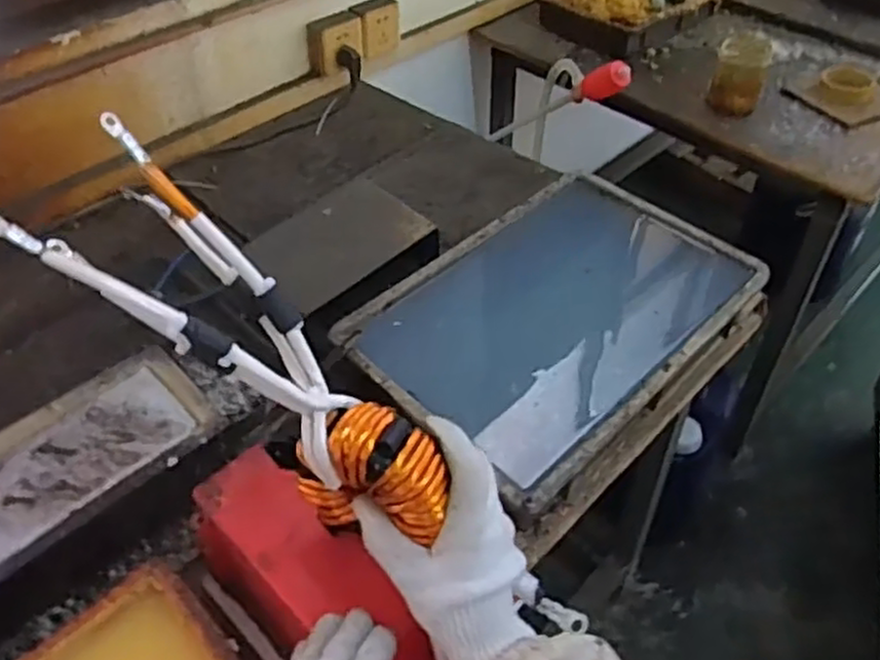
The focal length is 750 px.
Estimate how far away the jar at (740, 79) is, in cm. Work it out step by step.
Endpoints: (751, 31), (729, 116)
True size ~ 15.5 cm
Apparent size = sqrt((751 - 729)**2 + (116 - 31)**2) = 88 px
Distance = focal length * true size / apparent size = 750 * 15.5 / 88 = 132.1 cm
